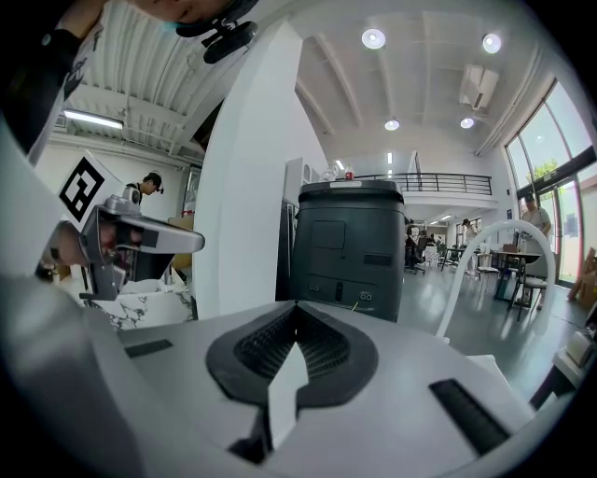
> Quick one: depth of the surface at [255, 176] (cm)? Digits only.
42.5
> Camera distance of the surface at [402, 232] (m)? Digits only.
0.533
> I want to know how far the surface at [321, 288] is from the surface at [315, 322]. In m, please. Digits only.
0.578
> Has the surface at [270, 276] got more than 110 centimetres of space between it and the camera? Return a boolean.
False
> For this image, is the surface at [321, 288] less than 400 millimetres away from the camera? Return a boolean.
False
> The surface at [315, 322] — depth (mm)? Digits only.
80
